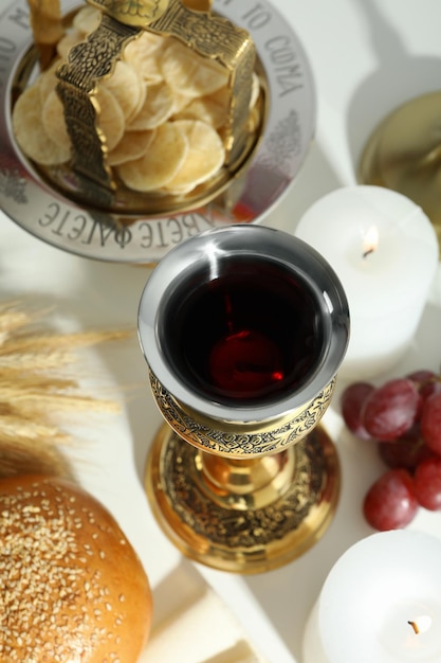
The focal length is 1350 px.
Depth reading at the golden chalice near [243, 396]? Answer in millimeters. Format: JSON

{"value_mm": 483}

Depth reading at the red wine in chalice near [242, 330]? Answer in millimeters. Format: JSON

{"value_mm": 517}

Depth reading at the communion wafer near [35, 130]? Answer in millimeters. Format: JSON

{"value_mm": 598}

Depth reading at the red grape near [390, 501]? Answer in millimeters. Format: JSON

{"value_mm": 576}

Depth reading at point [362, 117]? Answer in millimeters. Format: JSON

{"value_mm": 650}

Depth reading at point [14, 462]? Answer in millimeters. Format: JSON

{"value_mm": 579}

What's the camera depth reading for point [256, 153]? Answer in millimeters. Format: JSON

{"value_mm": 606}

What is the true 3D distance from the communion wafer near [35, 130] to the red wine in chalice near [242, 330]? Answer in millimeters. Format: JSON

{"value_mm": 151}

